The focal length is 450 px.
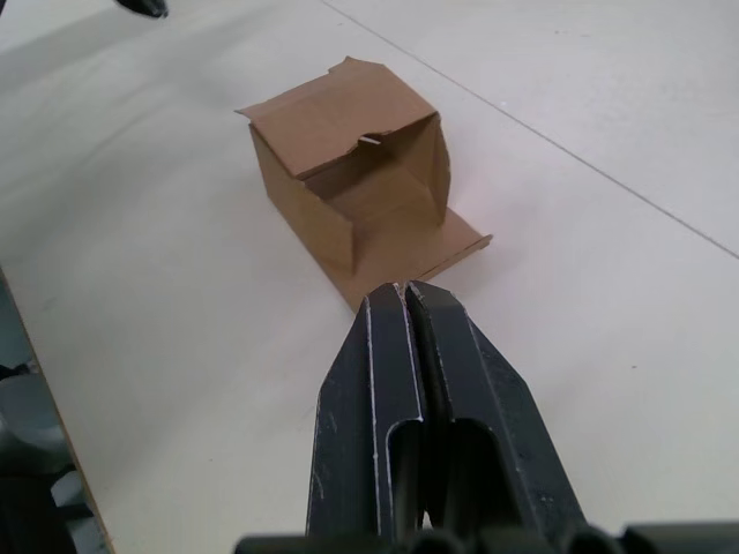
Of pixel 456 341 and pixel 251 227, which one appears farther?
pixel 251 227

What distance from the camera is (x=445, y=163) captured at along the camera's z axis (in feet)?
0.888

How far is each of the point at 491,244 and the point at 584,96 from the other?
19.6 cm

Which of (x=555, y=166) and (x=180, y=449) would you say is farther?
(x=555, y=166)

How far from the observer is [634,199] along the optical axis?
31.7 centimetres

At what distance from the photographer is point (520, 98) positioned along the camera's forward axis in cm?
38.9

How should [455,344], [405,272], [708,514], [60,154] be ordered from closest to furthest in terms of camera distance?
[455,344], [708,514], [405,272], [60,154]

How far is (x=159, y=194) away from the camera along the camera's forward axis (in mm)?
333

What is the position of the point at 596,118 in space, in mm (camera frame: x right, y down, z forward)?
(188, -130, 370)

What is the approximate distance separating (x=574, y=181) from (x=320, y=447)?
0.324 metres

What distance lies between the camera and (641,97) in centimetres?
38.5

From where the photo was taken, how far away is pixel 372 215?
30.9 cm

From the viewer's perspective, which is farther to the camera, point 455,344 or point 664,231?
point 664,231

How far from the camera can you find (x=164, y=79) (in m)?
0.418

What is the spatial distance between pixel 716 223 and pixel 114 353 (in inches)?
15.39

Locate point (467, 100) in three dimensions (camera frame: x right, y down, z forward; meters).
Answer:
(0.085, -0.151, 0.389)

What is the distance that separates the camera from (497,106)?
1.257 feet

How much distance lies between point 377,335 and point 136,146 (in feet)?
1.200

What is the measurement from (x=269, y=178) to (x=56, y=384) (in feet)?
0.571

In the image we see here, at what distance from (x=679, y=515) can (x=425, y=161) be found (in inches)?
9.12

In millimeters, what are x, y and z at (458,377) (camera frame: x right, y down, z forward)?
(13, 14, 64)

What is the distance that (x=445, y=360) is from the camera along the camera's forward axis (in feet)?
0.219

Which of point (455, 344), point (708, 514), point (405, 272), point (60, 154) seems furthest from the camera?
point (60, 154)
